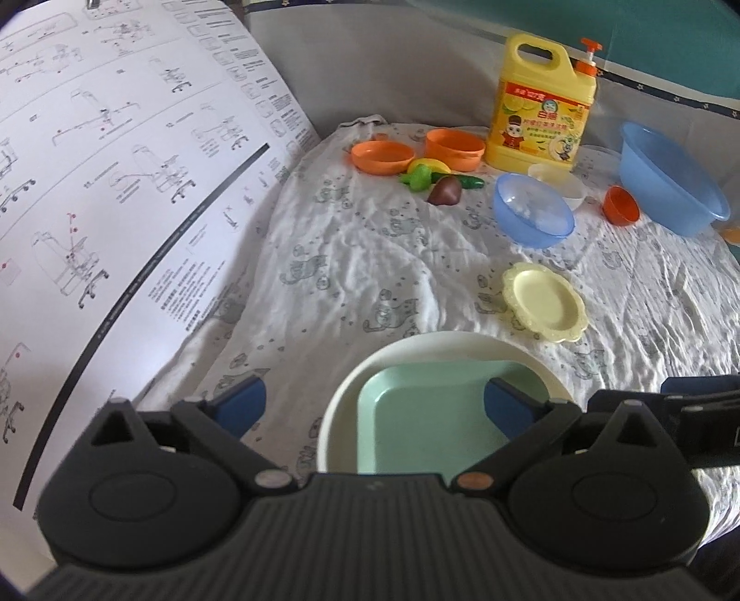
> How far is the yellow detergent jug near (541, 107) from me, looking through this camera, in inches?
16.1
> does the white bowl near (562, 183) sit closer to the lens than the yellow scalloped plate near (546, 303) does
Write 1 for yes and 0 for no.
0
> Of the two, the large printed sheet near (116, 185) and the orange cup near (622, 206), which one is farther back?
orange cup
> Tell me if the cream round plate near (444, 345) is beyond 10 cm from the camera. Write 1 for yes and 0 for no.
1
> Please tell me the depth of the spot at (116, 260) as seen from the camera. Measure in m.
0.252
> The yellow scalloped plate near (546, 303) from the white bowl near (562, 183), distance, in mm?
250
